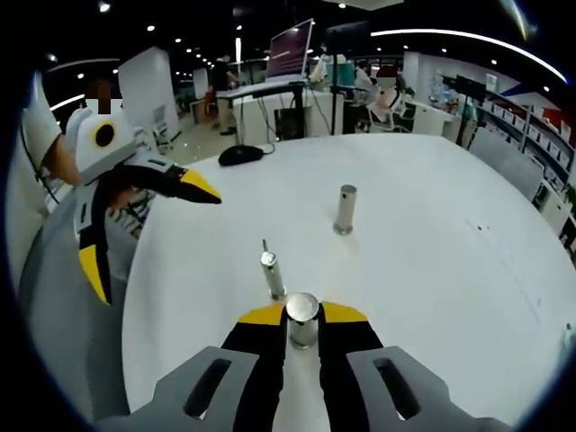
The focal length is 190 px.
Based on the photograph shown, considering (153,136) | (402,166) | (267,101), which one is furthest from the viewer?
(153,136)

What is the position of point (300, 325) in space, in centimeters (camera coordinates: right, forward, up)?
(0.2, 10.9, -6.8)

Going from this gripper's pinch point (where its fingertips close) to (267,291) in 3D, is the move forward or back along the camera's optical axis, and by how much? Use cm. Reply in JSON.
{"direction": "forward", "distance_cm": 6.3}

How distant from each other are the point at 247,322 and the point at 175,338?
0.140 m

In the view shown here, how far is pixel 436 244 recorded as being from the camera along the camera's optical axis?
22.1 cm

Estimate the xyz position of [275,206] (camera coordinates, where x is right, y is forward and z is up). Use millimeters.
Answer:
(-34, 294, 20)

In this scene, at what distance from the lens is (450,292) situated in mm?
163

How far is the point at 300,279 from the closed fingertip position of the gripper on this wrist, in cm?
7.3

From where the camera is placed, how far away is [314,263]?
21.4 cm

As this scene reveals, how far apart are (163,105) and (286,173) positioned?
382.1cm

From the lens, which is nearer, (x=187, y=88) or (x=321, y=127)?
(x=321, y=127)

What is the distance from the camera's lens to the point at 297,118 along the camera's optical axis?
0.755 metres

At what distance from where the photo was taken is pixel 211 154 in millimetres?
2424

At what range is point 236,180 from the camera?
36.1 centimetres

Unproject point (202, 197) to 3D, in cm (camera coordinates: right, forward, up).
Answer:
(-9.4, 17.1, 2.2)

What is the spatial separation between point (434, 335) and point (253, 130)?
2074mm

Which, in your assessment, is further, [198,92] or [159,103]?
[198,92]

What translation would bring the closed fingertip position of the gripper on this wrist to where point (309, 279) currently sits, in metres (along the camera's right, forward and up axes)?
(0.008, 0.073, -0.003)

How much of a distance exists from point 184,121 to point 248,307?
5.538m

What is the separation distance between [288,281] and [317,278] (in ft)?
0.102

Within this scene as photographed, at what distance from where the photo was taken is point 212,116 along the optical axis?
383.9cm

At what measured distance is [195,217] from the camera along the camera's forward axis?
282 mm

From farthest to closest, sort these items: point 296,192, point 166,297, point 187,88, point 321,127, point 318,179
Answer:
point 187,88
point 321,127
point 318,179
point 296,192
point 166,297

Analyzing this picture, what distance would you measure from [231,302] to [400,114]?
148.60 inches

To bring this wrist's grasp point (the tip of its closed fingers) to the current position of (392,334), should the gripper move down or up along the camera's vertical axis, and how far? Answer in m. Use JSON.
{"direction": "down", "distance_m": 0.049}

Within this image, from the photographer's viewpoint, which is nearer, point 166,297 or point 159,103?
point 166,297

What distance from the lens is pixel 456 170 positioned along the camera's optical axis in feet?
1.350
